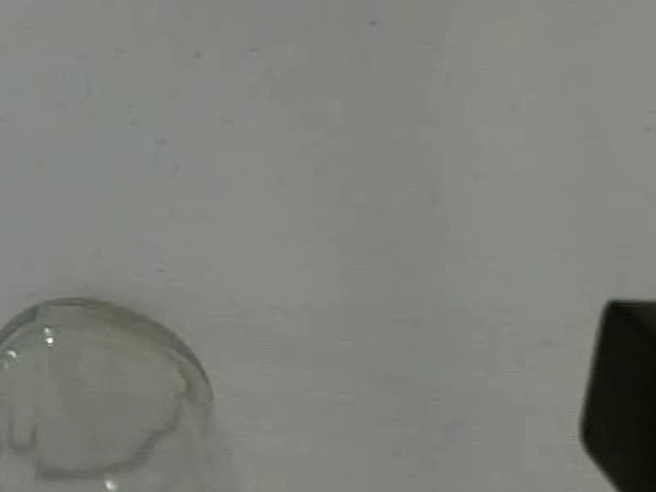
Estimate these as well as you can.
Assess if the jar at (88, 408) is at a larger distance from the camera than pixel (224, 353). nope
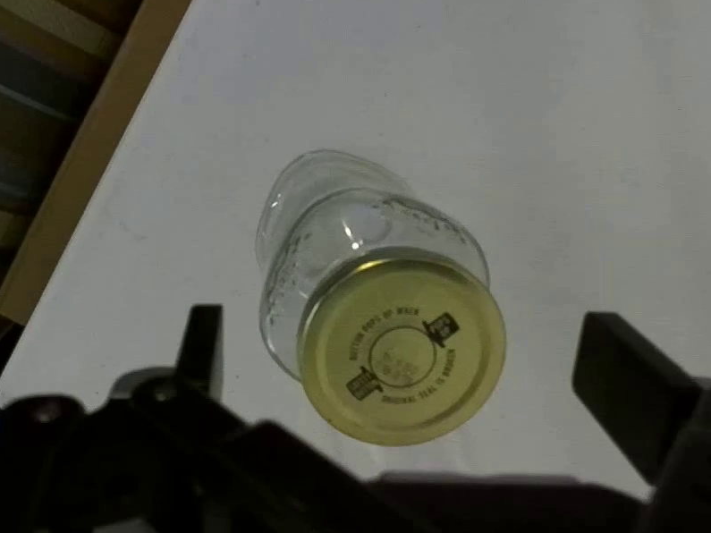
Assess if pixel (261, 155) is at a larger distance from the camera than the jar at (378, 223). yep
